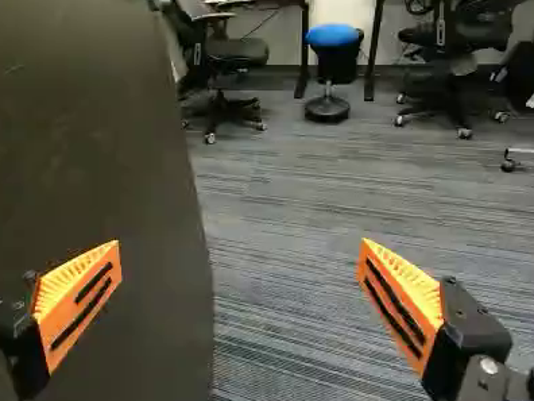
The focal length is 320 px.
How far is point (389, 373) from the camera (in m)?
0.909
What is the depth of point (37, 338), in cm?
11.7
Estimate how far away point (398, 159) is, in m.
1.776
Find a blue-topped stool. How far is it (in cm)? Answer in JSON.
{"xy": [336, 41], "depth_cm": 190.0}
